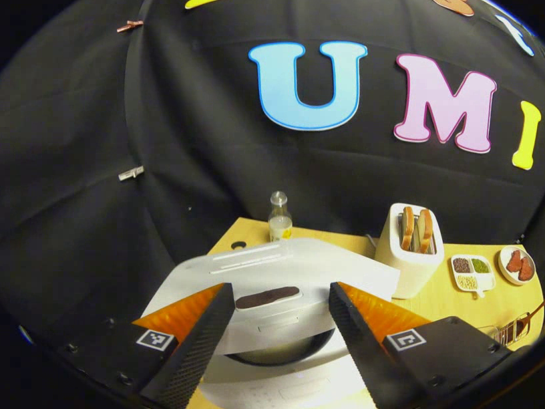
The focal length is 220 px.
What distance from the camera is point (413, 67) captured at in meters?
0.36

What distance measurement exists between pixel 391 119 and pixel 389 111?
0.03m

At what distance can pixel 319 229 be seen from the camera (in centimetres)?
73.4

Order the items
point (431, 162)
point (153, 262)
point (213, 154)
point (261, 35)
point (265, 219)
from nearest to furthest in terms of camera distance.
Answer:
point (261, 35), point (431, 162), point (213, 154), point (265, 219), point (153, 262)

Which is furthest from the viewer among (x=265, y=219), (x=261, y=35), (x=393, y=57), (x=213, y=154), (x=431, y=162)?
(x=265, y=219)

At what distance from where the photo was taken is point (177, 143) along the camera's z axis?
2.216ft

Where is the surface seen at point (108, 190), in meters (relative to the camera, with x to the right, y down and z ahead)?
(-0.603, -0.048, 0.615)

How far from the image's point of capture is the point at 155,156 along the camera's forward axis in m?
0.72

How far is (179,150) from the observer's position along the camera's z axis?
0.69m

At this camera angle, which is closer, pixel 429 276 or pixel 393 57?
pixel 429 276

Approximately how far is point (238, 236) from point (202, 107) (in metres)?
0.48

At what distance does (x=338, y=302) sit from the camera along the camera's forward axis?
5.02 inches

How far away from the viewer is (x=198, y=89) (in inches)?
21.74

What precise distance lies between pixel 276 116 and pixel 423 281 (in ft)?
1.96

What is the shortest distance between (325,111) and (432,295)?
2.016 feet

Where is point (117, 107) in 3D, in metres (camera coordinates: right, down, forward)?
(-0.572, -0.388, 0.548)

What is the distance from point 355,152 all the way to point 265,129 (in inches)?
10.68

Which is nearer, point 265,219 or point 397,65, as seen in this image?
point 397,65

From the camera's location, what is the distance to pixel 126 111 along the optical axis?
0.59 metres

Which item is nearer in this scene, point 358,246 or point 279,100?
point 279,100

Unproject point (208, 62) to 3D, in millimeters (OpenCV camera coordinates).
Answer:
(-200, -488, 495)

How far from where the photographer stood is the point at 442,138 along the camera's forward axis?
438mm

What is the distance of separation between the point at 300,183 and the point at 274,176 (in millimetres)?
87
